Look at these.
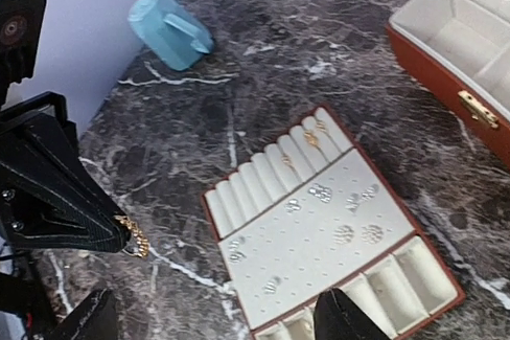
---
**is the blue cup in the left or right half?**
Left.

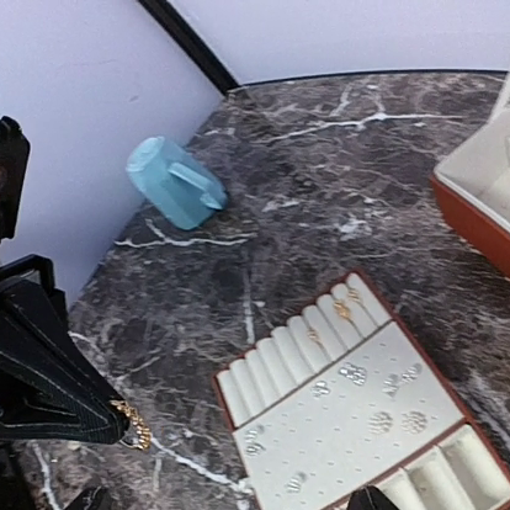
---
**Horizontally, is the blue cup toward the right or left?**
Left.

